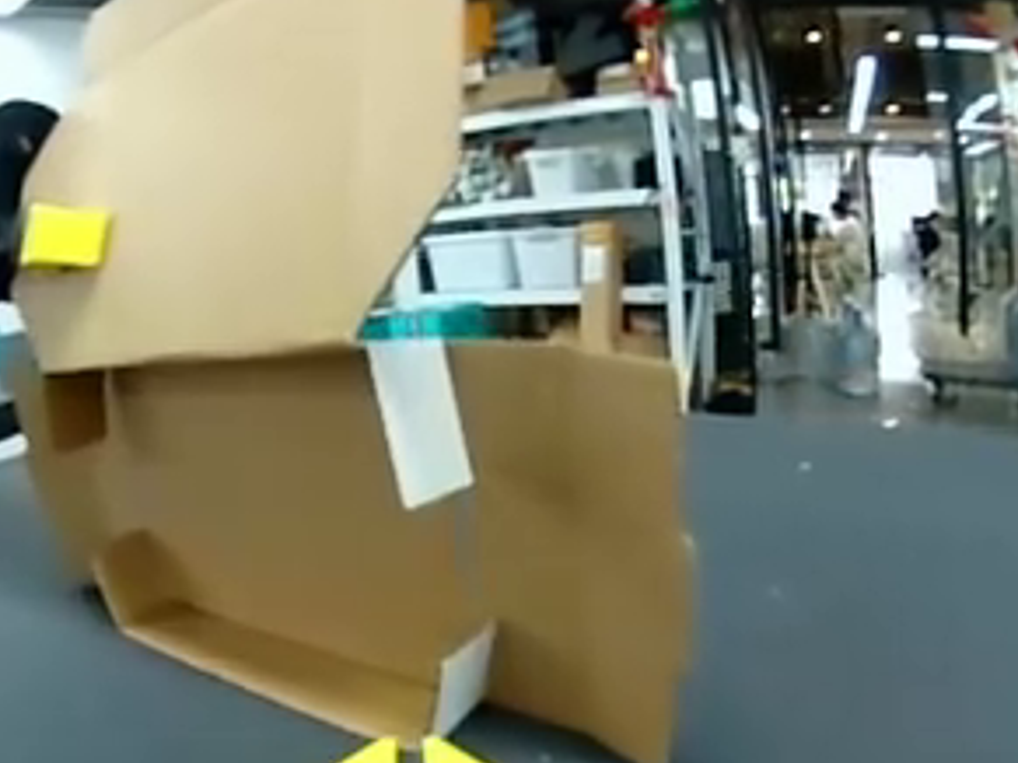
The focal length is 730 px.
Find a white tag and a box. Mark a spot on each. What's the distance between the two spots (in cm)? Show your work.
White tag: at (414, 393), depth ≈ 21.4 cm
Box: at (383, 533), depth ≈ 26.8 cm
Gap in the image plane ≈ 4.7 cm
Depth gap = 26.8 - 21.4 = 5.4 cm
Distance = √(gap in the image plane² + depth gap²) = √(4.7² + 5.4²) = 7.2 cm
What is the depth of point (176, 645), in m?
0.337
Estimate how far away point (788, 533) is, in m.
0.378
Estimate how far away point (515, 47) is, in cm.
251.5
